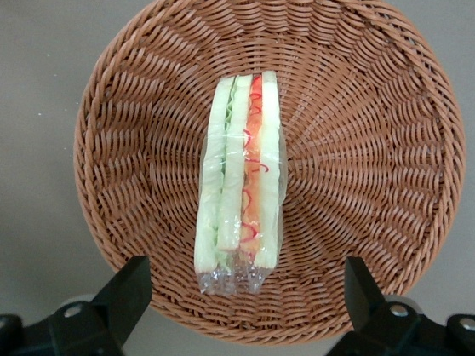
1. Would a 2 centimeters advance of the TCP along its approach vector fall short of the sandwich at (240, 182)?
yes
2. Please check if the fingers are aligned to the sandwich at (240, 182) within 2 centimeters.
no
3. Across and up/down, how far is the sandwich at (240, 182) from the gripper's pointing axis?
left by 0.9 centimeters / up by 2.9 centimeters
